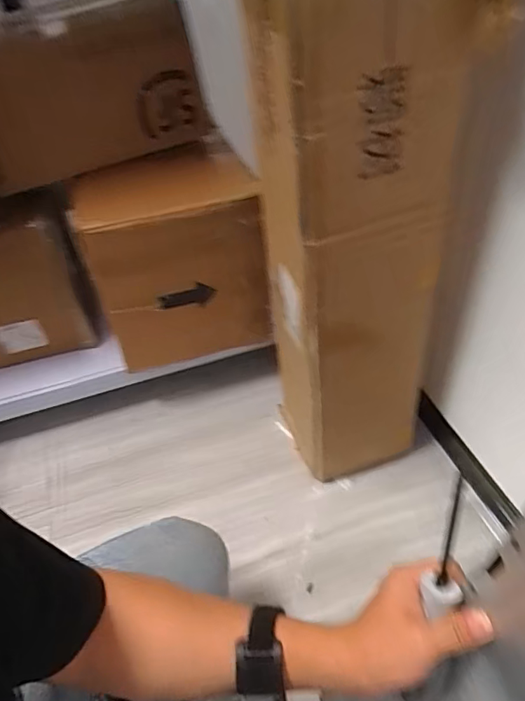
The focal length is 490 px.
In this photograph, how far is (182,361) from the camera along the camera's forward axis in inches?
39.74

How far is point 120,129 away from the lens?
34.76 inches

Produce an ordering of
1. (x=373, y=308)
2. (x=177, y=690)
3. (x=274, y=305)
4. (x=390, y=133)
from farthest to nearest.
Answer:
(x=274, y=305)
(x=373, y=308)
(x=390, y=133)
(x=177, y=690)

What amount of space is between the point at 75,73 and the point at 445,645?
854 mm

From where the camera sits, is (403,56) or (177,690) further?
(403,56)

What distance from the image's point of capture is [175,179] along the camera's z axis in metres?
0.970

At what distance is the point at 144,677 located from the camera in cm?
36.7

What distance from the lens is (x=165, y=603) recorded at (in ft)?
1.267

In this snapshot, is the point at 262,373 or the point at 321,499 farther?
the point at 262,373

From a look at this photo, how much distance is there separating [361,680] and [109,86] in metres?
0.871

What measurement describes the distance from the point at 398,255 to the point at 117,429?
73.9 cm

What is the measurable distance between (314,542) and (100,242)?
0.637 meters

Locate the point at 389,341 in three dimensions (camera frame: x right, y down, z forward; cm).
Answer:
(19.5, -1.3, 74.7)

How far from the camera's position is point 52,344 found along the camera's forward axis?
1.003 meters

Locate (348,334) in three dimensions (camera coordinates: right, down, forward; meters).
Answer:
(0.130, -0.025, 0.736)

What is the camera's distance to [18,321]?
3.134 ft

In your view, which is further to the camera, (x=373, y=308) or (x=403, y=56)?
(x=373, y=308)

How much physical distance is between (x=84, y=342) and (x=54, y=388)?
4.60 inches

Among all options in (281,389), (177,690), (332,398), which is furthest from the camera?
(281,389)

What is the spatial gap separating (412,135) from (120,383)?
0.745 meters

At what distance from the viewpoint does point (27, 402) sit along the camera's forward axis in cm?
101.0

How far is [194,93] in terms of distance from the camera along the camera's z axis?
0.798m

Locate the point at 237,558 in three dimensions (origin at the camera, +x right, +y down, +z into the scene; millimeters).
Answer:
(-44, 366, 855)
